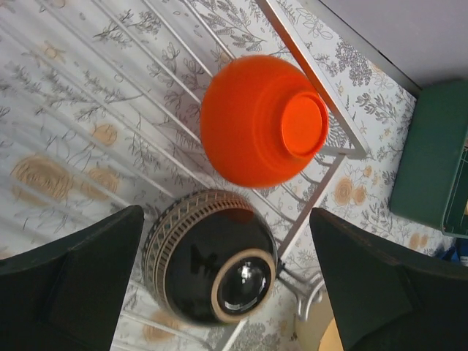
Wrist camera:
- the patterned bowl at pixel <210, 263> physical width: 9.7 cm
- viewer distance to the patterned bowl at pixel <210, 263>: 18.7 cm
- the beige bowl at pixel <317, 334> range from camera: 33.4 cm
